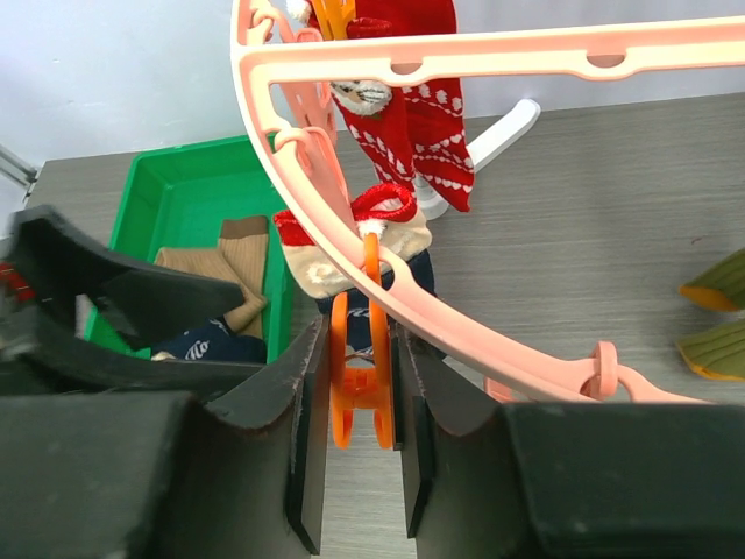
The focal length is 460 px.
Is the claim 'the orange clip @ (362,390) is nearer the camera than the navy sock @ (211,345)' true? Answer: yes
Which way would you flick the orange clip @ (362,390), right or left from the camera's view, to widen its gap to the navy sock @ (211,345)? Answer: right
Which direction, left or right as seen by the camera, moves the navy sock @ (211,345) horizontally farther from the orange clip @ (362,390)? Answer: left
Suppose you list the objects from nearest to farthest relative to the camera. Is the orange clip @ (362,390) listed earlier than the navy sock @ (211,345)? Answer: yes
